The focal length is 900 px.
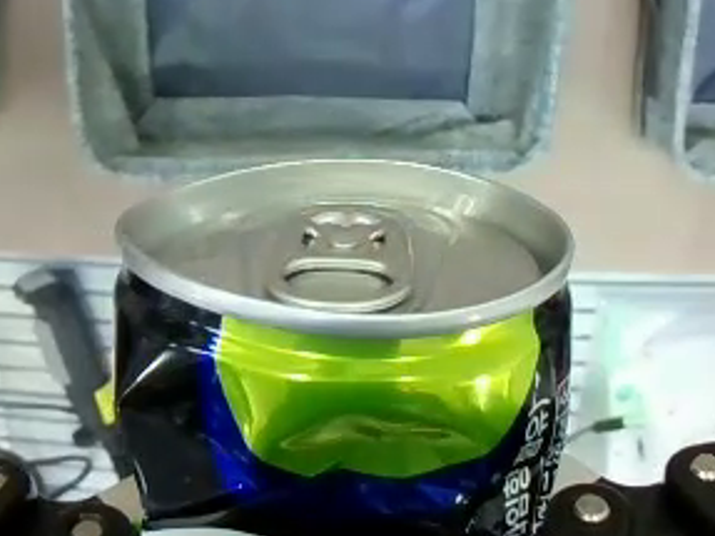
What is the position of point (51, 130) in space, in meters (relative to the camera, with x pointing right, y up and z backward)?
(-0.210, 0.091, -0.591)

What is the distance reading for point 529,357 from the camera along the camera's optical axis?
4.40 inches

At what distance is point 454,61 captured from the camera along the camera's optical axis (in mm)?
578

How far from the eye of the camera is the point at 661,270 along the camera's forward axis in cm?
66.6

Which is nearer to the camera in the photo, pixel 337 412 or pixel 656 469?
pixel 337 412

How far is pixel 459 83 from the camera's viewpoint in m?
0.58

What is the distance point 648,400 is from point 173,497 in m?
0.78

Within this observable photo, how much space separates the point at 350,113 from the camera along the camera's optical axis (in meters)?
0.59

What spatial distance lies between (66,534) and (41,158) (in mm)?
537

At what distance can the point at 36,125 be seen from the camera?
58.9 centimetres

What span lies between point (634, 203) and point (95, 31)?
1.285 feet

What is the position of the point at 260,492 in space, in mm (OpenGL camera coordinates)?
(-12, -28, -111)

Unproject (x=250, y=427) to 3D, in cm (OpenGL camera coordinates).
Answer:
(-1.3, -2.0, -11.0)

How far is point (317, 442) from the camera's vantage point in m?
0.11

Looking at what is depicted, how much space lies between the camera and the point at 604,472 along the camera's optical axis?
0.90 metres

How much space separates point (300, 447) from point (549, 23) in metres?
0.45

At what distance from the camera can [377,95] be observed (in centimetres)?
58.8

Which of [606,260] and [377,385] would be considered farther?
[606,260]

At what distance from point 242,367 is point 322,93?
49.3 cm

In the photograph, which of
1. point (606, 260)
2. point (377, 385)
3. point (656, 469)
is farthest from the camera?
point (656, 469)

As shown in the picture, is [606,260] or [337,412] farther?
[606,260]

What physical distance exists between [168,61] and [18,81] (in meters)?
0.11

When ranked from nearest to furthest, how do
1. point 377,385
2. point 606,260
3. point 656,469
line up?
point 377,385 → point 606,260 → point 656,469
